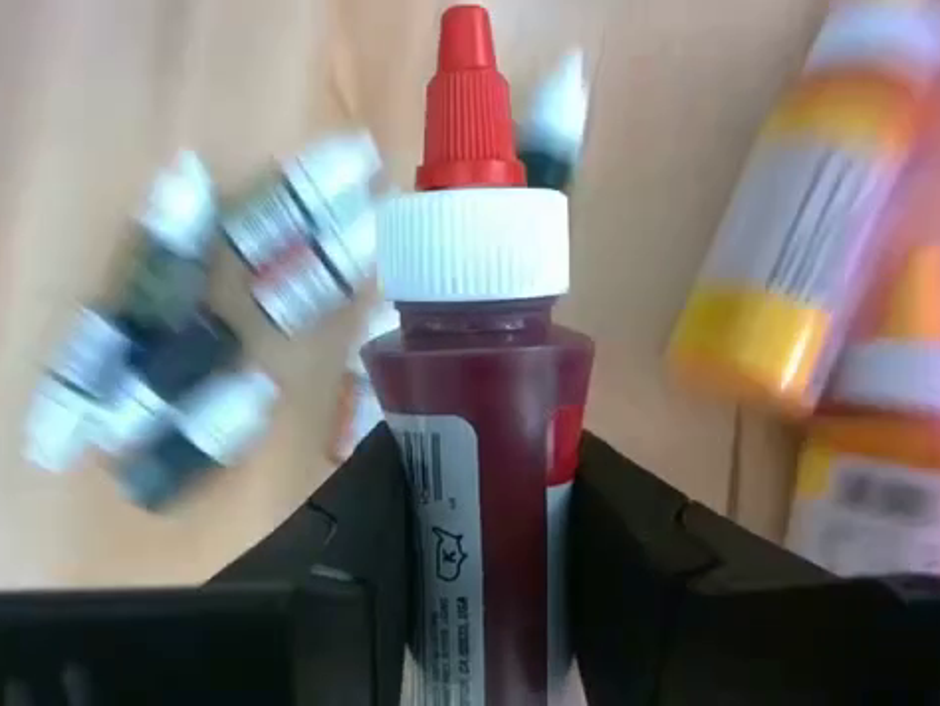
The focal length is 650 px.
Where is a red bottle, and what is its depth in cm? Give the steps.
Position in the image: (478, 369)
Endpoints: (363, 355), (591, 355)
Apparent size = 591 - 363 = 228 px
Physical size ≈ 2.9 cm
Depth = focal length × physical size / apparent size = 650 × 2.9 / 228 = 8.3 cm
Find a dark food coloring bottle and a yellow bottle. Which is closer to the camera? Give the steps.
Dark food coloring bottle: at (223, 417), depth ≈ 17.2 cm
Yellow bottle: at (756, 340), depth ≈ 13.7 cm
Depths: 13.7 < 17.2
Closer to the camera: yellow bottle
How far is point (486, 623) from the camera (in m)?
0.079
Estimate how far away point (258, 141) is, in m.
0.192
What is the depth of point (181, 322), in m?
0.175
